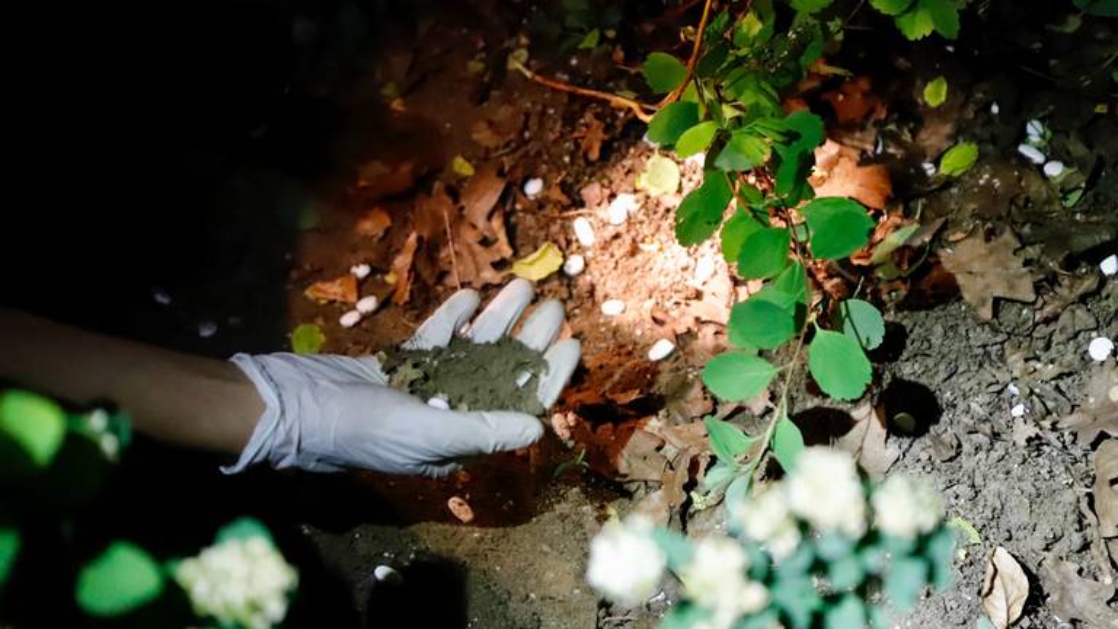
The straight-line distance between the dry brown leaf seen at x=989, y=271 and the clump of earth seen at x=470, y=374 is 30.2 centimeters.
In the real world, the longest dimension of the clump of earth is about 9.5 centimeters.
A gripper closing on the thin twig seen at x=588, y=92 needs an opening of about 0.5 centimeters.
Comparing how far the thin twig seen at x=588, y=92 and the dry brown leaf seen at x=989, y=271 are from the camera, the farther is the thin twig.
